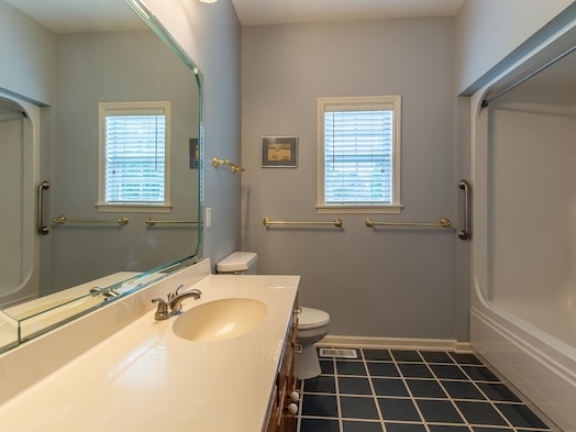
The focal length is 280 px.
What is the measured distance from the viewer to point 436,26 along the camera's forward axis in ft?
7.04

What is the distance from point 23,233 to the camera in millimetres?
654

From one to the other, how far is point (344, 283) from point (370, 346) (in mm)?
546

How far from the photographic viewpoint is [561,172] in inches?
84.8

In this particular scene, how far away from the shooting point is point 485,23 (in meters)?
1.75

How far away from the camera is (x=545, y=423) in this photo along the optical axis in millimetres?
1475

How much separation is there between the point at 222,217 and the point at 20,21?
4.34 feet

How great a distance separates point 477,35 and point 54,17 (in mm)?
2305

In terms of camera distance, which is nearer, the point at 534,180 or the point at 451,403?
the point at 451,403

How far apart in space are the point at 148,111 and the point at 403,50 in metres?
2.02

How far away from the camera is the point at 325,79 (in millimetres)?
2249

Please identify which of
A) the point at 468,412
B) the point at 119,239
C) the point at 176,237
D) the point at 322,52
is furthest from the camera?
the point at 322,52

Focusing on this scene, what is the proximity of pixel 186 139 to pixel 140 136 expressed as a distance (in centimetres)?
29

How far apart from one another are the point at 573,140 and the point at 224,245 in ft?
9.09

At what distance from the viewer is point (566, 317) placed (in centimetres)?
208

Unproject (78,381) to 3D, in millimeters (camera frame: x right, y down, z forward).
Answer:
(-458, 361, 623)

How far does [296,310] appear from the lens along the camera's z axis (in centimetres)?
135

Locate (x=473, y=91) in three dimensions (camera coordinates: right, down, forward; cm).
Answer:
(138, -93, 205)

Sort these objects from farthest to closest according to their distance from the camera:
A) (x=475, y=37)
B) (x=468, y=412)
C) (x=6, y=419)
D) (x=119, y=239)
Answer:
(x=475, y=37)
(x=468, y=412)
(x=119, y=239)
(x=6, y=419)

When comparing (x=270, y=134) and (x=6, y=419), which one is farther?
(x=270, y=134)

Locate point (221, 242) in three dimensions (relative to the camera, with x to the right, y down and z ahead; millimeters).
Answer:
(-437, 170, 1844)

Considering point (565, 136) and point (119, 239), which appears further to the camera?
point (565, 136)

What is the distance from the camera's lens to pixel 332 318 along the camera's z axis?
2308 millimetres
